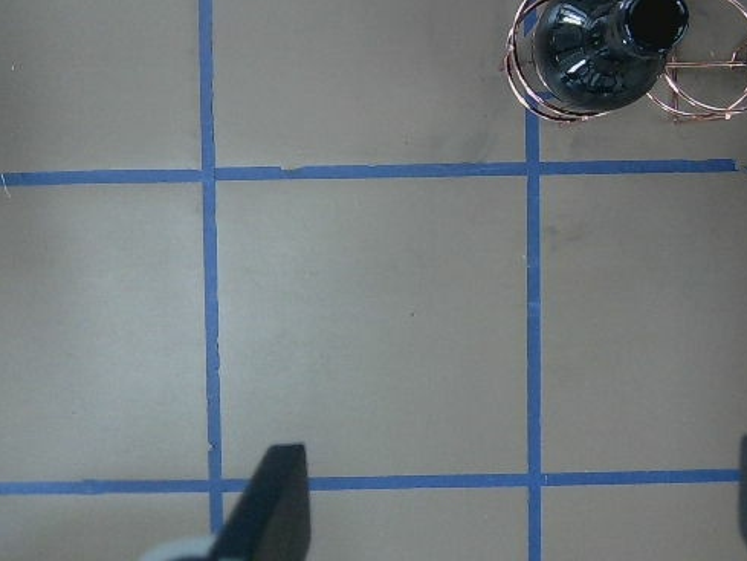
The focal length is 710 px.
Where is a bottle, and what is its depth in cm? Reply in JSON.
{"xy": [624, 17], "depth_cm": 28.1}
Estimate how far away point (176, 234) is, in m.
0.54
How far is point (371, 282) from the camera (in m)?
0.54
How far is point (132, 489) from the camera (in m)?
0.54
